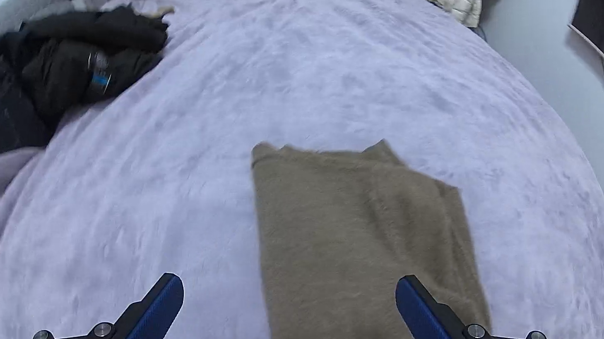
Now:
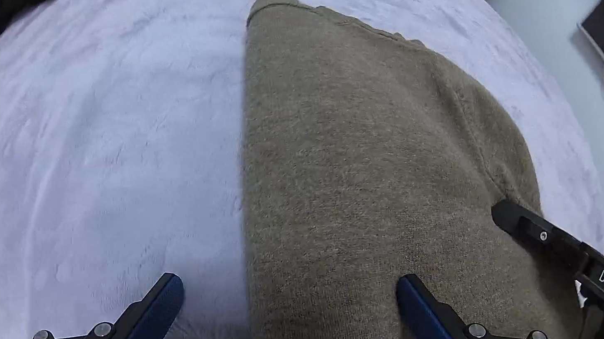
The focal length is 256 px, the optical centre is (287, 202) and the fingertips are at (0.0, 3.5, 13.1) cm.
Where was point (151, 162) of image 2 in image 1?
[224, 272]
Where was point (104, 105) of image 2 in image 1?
[185, 232]
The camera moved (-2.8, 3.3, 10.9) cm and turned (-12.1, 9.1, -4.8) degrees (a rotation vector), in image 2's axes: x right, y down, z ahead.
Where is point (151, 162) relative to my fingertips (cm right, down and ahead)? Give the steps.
Same point in image 1: (224, 272)
Lens distortion: too large to triangulate
Depth by eye ≈ 12.5 cm
Right of the camera ≈ -7.5 cm
Down from the camera ≈ -2.2 cm
From the fingertips = (right, down, depth) − fingertips = (-7.5, -2.2, 12.5) − (0.0, 3.5, 13.1) = (-7.5, -5.7, -0.6) cm
If I closed now, would that point be between the fingertips? no
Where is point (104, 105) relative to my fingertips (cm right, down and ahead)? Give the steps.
Same point in image 1: (185, 232)
Lens distortion: too large to triangulate
Depth by eye ≈ 13.0 cm
Right of the camera ≈ -12.3 cm
Down from the camera ≈ -6.5 cm
From the fingertips = (right, down, depth) − fingertips = (-12.3, -6.5, 13.0) − (0.0, 3.5, 13.1) = (-12.3, -10.0, -0.1) cm
If I closed now, would that point be between the fingertips? no
